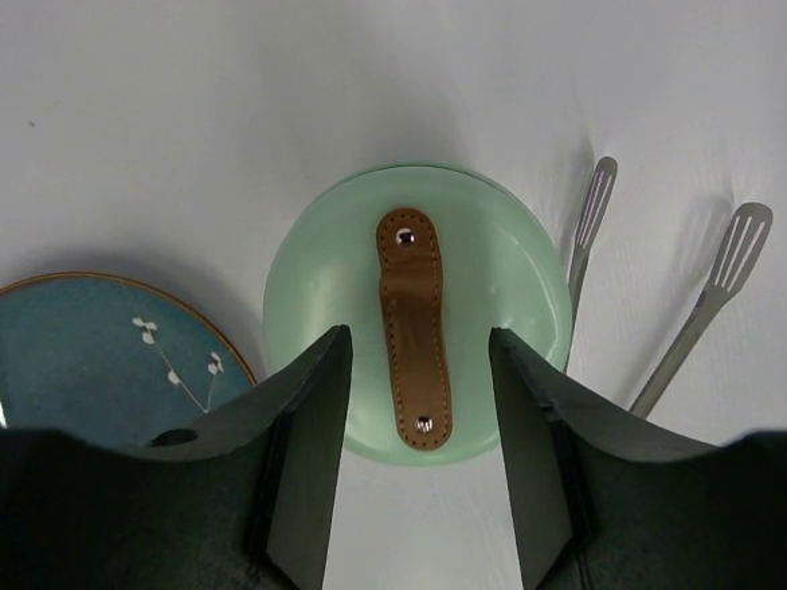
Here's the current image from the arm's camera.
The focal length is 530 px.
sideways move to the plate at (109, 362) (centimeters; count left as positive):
21
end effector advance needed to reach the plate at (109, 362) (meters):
0.09
